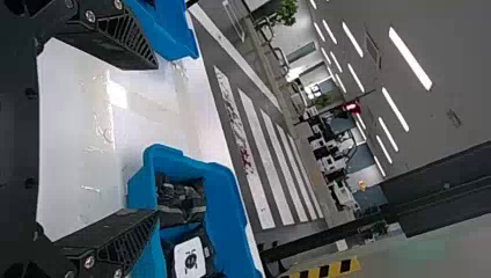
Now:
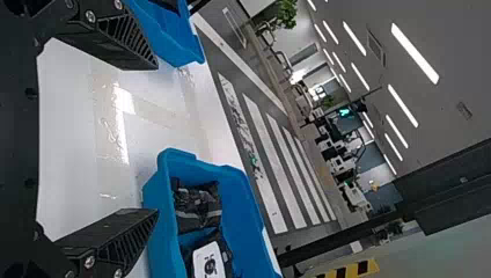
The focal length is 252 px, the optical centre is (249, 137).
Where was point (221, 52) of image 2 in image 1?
[218, 45]
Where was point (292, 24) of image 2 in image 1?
[292, 21]
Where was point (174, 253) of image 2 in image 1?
[154, 247]
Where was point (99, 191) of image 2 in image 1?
[83, 183]
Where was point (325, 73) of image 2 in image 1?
[322, 72]
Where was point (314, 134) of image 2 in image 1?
[307, 133]
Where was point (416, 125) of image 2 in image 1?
[407, 129]
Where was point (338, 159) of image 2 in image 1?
[329, 158]
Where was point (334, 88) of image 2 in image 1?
[329, 88]
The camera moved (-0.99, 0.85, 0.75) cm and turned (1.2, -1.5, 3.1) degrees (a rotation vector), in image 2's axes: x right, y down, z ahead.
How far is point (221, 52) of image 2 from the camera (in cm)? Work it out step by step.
In image 1: (218, 45)
Lens distortion: small
With the camera's turn undone = (218, 45) rotated by (-1.2, 1.5, -3.1) degrees = (220, 53)
Shift in x = 220 - 221 = -1 px, too small to triangulate
Estimated depth: about 424.4 cm
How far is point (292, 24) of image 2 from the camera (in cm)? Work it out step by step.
In image 1: (292, 21)
Lens distortion: small
With the camera's turn undone = (292, 21) rotated by (-1.2, 1.5, -3.1) degrees = (292, 25)
Shift in y = 25 - 24 = 1 px, too small to triangulate
Estimated depth: about 781.9 cm
